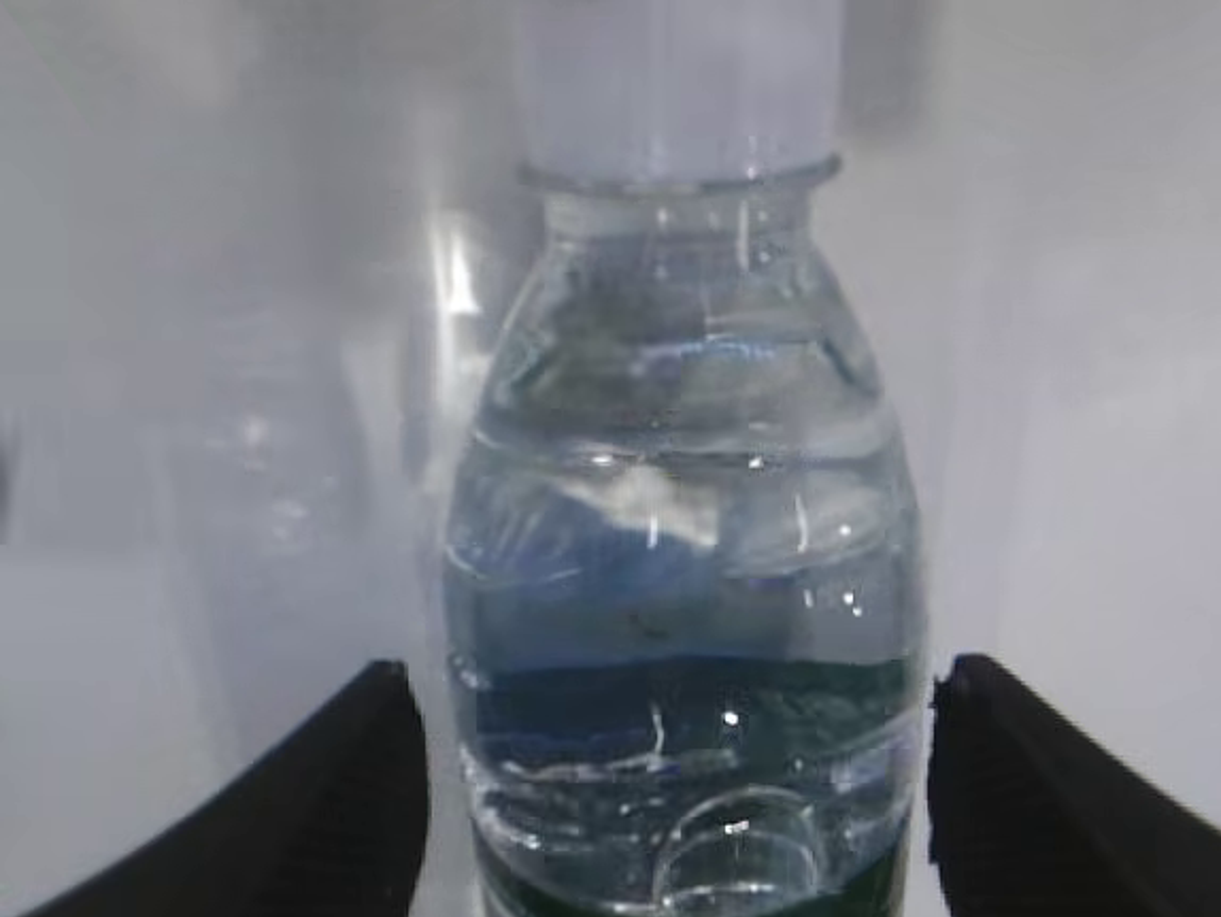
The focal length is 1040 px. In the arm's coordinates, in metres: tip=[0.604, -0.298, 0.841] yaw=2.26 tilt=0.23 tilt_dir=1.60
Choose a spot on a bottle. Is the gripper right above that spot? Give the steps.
Bottle: pixel (739, 862)
Spot straight below the gripper: (634, 549)
Error right in the image ≈ 0.006 m
Error up in the image ≈ -0.019 m
Image right, in the arm's axes = (cos(yaw), sin(yaw)) = (cos(2.26), sin(2.26)) = (-0.636, 0.772)
Image up, in the arm's axes = (-sin(yaw), cos(yaw)) = (-0.772, -0.636)
Move = error right × image right + error up × image up = 0.006 × (-0.636, 0.772) + (-0.019) × (-0.772, -0.636) = (0.011, 0.017) m
Target = tip + move = (0.604, -0.298) + (0.011, 0.017) = (0.615, -0.281) m
Length of the move = √(0.011² + 0.017²) = 0.02025 m
Lined up (within 0.02 m)? 0.02025 ≥ 0.02, so no
